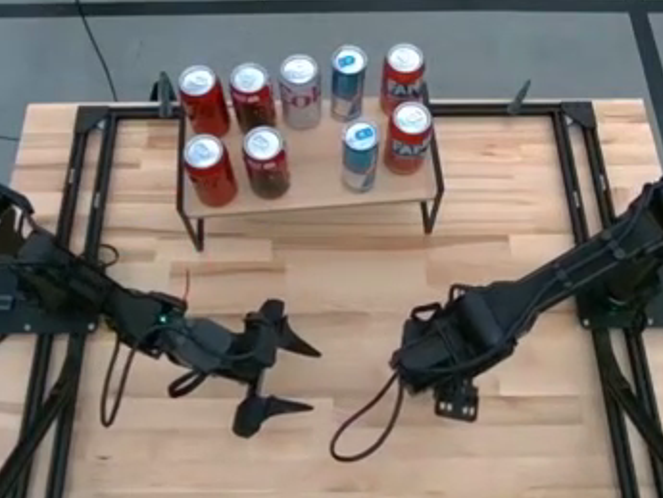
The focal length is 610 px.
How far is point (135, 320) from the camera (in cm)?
78.1
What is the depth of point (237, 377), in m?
0.828
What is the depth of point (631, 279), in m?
0.879
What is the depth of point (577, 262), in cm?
65.0
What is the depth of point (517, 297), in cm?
66.1
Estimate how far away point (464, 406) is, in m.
0.795
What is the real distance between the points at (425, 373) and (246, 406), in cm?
24.4
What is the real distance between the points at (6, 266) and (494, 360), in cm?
55.4
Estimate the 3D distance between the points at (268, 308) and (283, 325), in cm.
3.3
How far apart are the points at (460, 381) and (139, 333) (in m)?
0.424
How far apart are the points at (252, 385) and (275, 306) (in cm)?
11.3
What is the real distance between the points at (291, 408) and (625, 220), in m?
0.486
